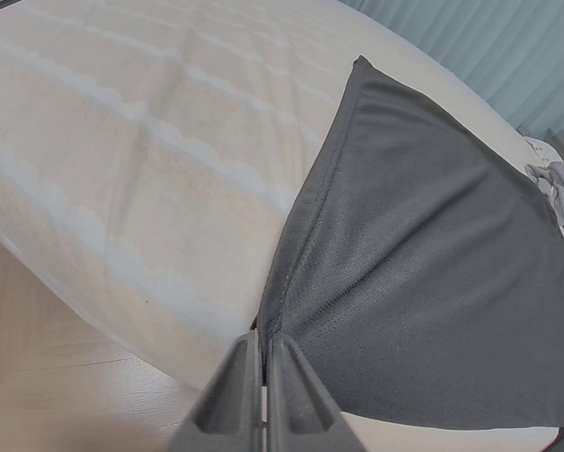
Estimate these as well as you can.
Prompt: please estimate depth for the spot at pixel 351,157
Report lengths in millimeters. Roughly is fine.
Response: The spot at pixel 351,157 sits about 193 mm away.

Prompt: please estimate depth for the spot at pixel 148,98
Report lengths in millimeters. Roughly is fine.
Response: The spot at pixel 148,98 sits about 146 mm away.

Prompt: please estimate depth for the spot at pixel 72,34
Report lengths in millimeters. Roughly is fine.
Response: The spot at pixel 72,34 sits about 154 mm away.

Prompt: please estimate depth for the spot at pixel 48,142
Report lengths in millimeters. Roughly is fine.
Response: The spot at pixel 48,142 sits about 107 mm away.

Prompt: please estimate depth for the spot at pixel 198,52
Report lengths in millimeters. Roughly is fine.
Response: The spot at pixel 198,52 sits about 198 mm away.

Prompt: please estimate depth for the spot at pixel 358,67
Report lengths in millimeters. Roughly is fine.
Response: The spot at pixel 358,67 sits about 313 mm away.

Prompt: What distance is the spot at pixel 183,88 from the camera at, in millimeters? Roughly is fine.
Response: Estimated at 165 mm.

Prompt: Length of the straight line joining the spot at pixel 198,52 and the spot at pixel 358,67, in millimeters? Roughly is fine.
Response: 233 mm

